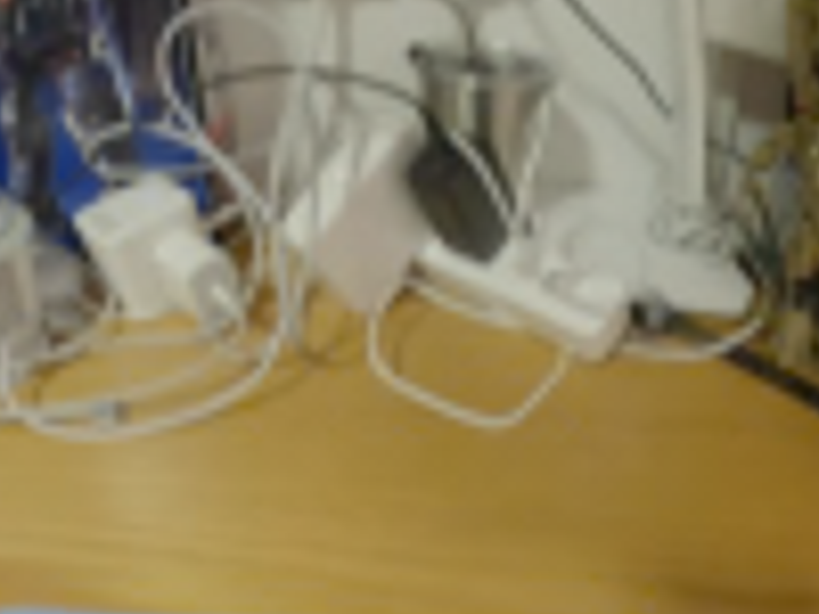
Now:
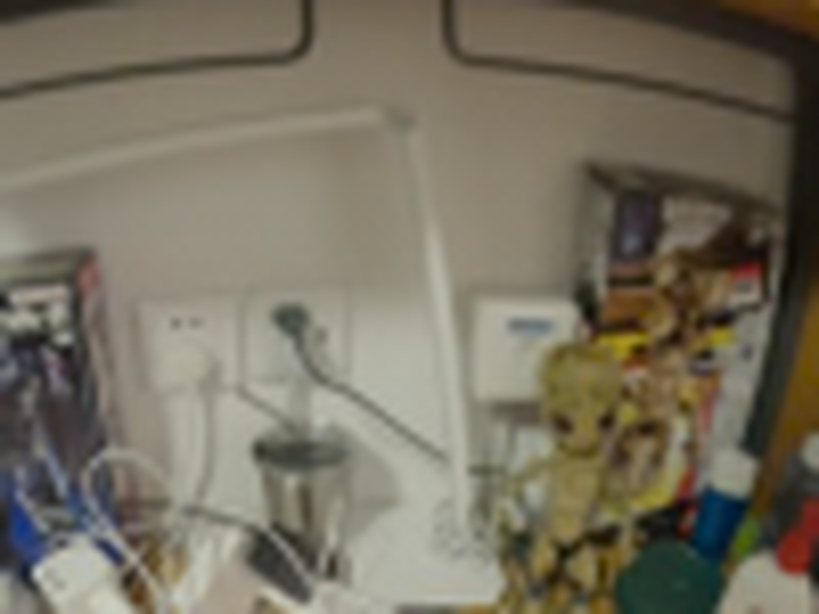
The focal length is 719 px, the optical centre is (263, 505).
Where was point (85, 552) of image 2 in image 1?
[156, 189]
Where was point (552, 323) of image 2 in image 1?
out of view
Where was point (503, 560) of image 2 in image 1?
[744, 264]
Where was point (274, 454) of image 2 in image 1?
[440, 59]
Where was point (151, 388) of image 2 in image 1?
out of view
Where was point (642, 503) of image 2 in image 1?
out of view
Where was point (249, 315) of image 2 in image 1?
out of view
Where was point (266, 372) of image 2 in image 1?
out of view
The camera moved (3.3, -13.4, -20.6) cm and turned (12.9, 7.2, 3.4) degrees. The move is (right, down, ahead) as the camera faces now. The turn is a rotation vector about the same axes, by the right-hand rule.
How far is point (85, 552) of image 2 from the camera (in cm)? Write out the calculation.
In image 1: (156, 189)
Lens distortion: too large to triangulate
Depth by eye ~ 62.6 cm
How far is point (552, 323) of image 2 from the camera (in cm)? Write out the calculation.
In image 1: out of view, so can't triangulate
Depth by eye ~ 55.4 cm
